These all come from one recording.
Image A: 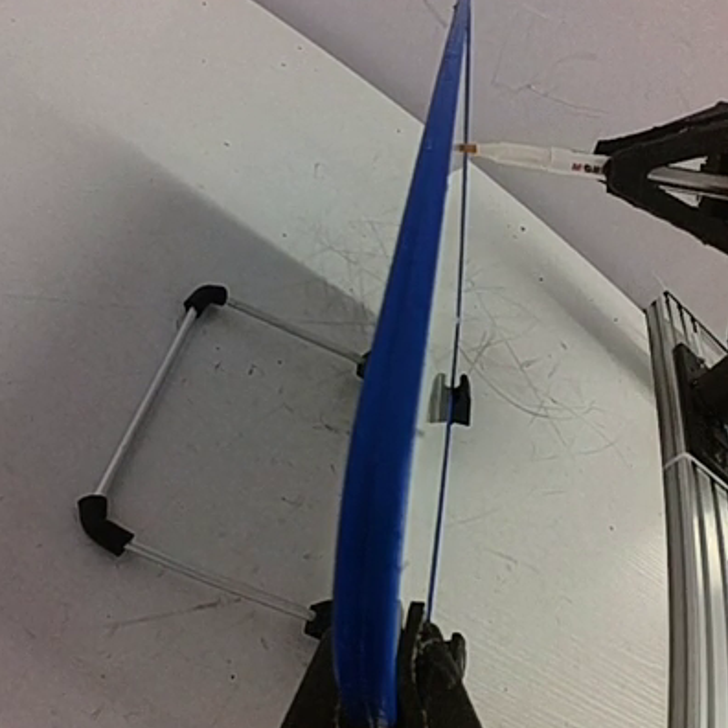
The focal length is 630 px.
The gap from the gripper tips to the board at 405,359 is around 0.06 metres.
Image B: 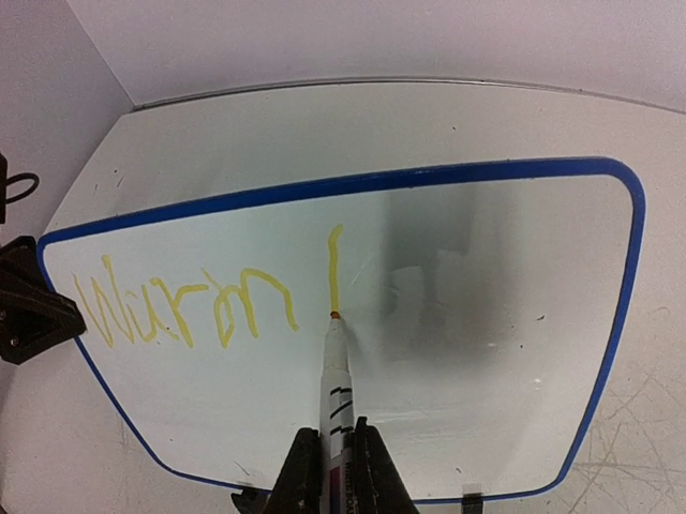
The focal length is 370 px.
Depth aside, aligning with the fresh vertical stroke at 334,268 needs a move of 0.00 metres to the left and 0.02 metres up.
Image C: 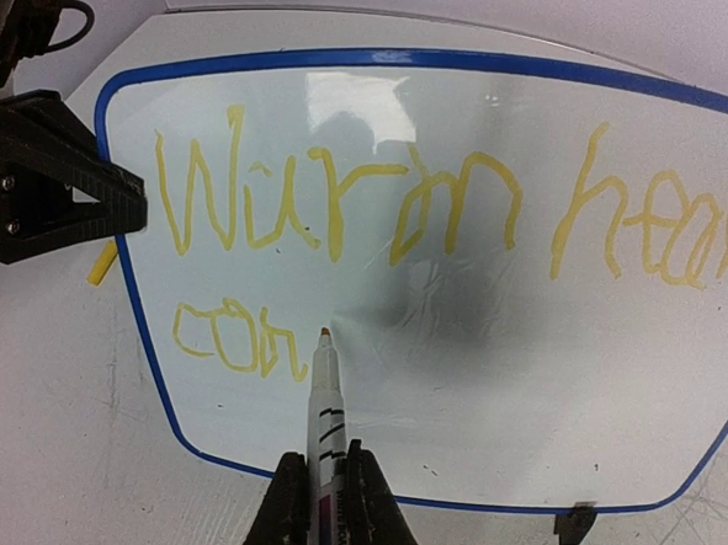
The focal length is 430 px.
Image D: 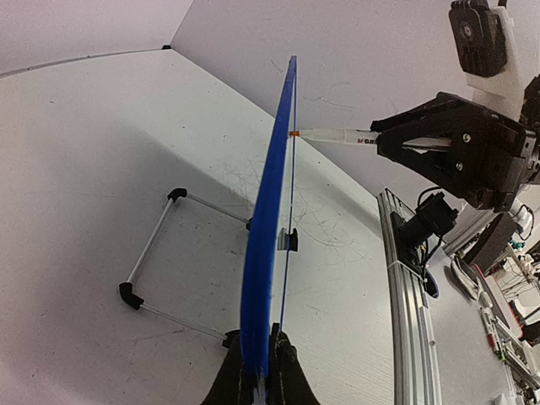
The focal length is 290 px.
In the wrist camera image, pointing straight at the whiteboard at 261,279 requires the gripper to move up.
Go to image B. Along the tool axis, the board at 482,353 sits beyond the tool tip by 0.05 metres.
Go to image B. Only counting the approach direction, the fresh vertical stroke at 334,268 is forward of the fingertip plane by 0.06 metres.
